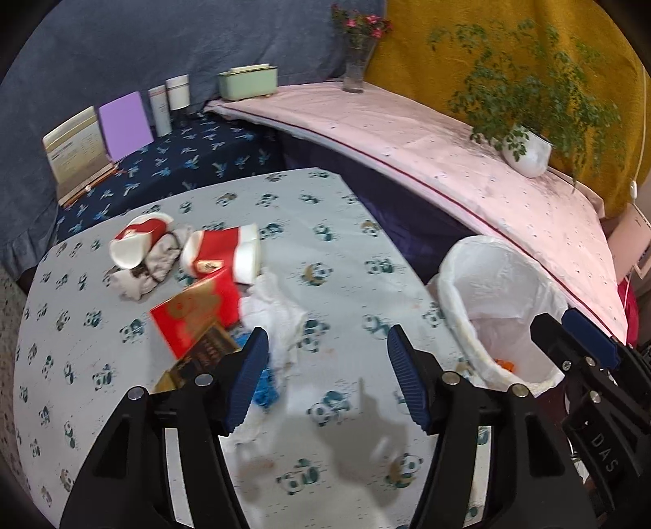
Find the distance between the spot at (469,290) and the camera. I need it in inches. Reply in plain English. It's 16.4 in away.
How far is the spot at (424,83) from me, looking through this camera? I need it in inches. Reply in plain English. I'd say 31.8 in.
Depth of the spot at (488,167) from the viewer? I need it in inches. Reply in plain English. Depth: 20.0 in.
